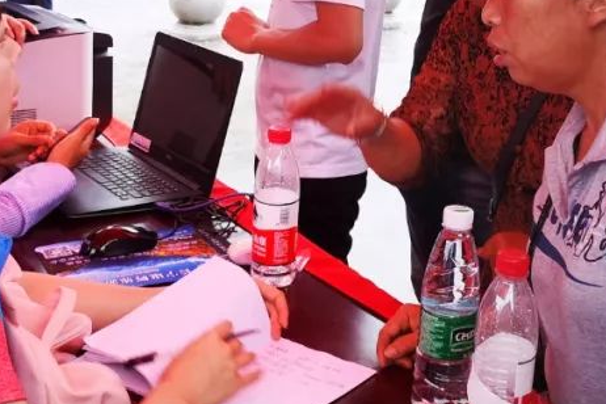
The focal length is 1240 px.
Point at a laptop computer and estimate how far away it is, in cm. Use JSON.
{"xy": [164, 134], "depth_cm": 197.4}
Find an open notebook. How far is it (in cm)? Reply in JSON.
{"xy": [247, 311], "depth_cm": 132.4}
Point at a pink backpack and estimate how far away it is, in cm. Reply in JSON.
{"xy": [34, 361], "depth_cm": 107.1}
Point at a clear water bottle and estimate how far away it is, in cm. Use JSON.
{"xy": [503, 373], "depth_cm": 108.4}
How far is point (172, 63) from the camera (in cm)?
195.9
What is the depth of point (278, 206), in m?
1.481
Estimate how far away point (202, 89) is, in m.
1.868
